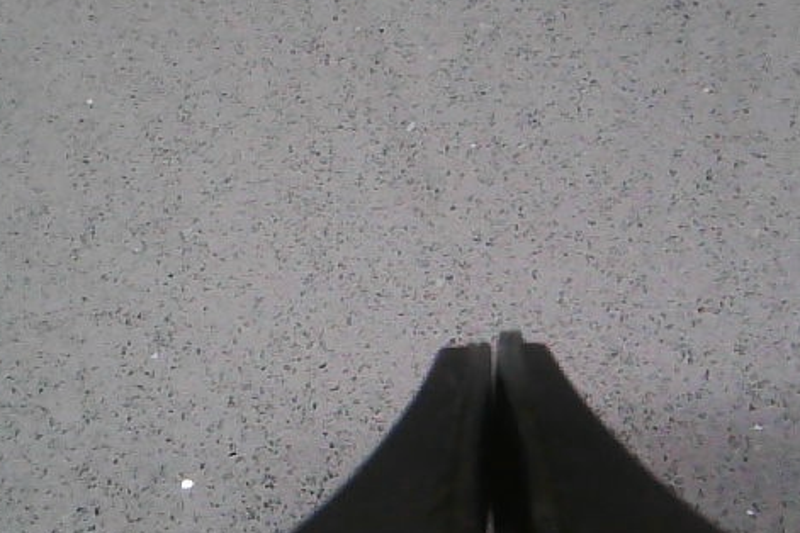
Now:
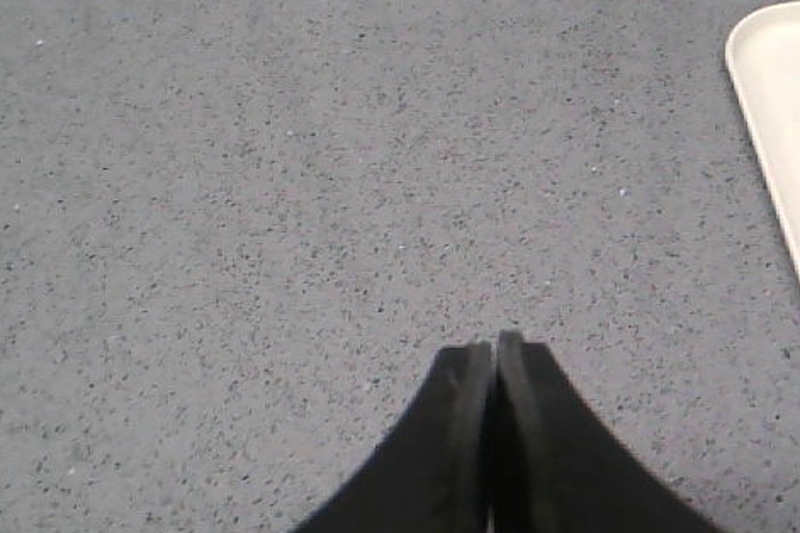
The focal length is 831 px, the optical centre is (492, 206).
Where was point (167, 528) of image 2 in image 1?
[248, 411]
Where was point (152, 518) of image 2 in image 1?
[233, 402]
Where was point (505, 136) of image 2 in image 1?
[581, 32]
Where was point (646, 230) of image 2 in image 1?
[731, 129]
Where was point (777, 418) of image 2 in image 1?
out of view
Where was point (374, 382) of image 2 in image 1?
[447, 279]
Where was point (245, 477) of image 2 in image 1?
[322, 366]
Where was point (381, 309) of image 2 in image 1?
[453, 207]
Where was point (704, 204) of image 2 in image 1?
[794, 103]
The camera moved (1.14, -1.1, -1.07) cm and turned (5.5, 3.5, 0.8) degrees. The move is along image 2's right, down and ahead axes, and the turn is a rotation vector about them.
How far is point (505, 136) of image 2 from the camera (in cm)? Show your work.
Match in image 1: (581, 32)
Lens distortion: small
With the camera's turn undone = (581, 32) rotated by (-5.5, -3.5, -0.8) degrees = (527, 114)
Disparity in x = 527 - 505 = 22 px
Pixels from centre = 527 - 492 = 35 px
Depth = (focal length · move right - pixels from centre · move ahead) / disparity = (831 · 1.14 - 35 · (-1.07)) / 22 = (947.34 - (-37.45)) / 22 = 984.79 / 22 = 44.8 cm
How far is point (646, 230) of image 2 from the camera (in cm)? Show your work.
Match in image 1: (731, 129)
Lens distortion: small
With the camera's turn undone = (731, 129) rotated by (-5.5, -3.5, -0.8) degrees = (675, 207)
Disparity in x = 675 - 646 = 29 px
Pixels from centre = 675 - 492 = 183 px
Depth = (focal length · move right - pixels from centre · move ahead) / disparity = (831 · 1.14 - 183 · (-1.07)) / 29 = (947.34 - (-195.81)) / 29 = 1143.15 / 29 = 39.4 cm
